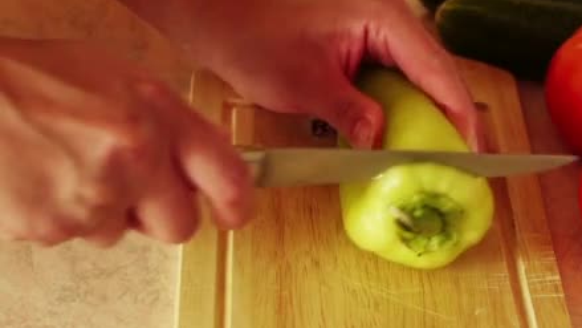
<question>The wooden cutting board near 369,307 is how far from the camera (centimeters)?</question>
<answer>63.3 cm.</answer>
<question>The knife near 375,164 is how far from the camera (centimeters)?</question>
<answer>62.4 cm.</answer>
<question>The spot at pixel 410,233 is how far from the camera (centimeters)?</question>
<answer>63.0 cm.</answer>
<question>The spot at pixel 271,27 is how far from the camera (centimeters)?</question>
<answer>68.5 cm.</answer>
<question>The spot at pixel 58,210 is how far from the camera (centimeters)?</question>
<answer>55.3 cm.</answer>
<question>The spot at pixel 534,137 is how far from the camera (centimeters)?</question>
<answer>74.4 cm.</answer>
